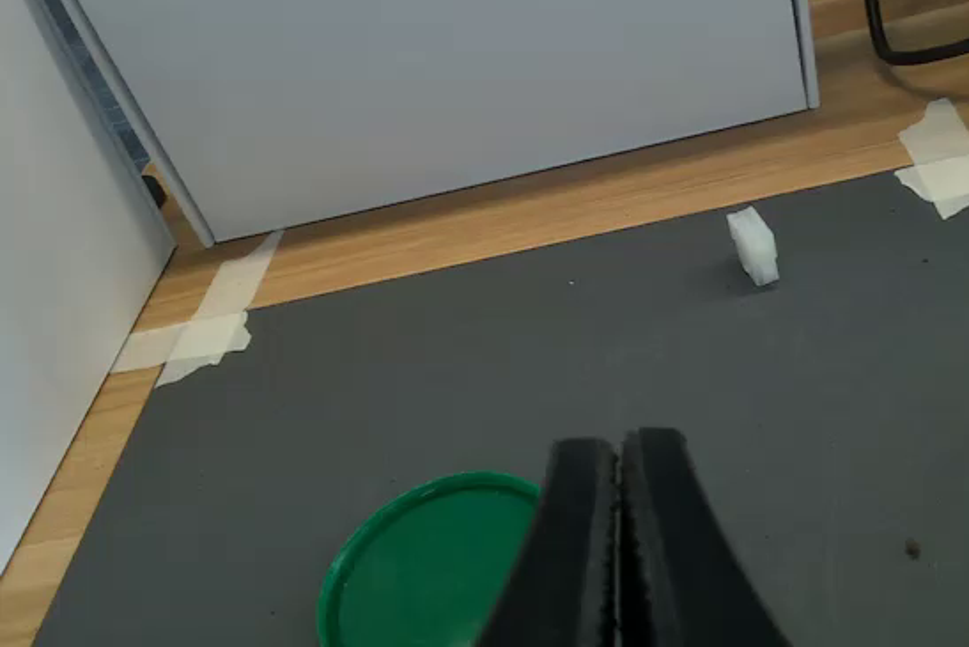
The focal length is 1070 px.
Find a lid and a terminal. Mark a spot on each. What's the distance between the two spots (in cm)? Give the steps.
Lid: pixel (417, 566), depth ≈ 37.5 cm
Terminal: pixel (755, 245), depth ≈ 44.4 cm
Gap in the image plane ≈ 17.0 cm
Depth gap = 44.4 - 37.5 = 6.9 cm
Straight-line distance = √(gap in the image plane² + depth gap²) = √(17.0² + 6.9²) = 18.3 cm
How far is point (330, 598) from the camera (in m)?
0.368
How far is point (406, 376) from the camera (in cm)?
46.7
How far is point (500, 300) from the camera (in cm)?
49.5
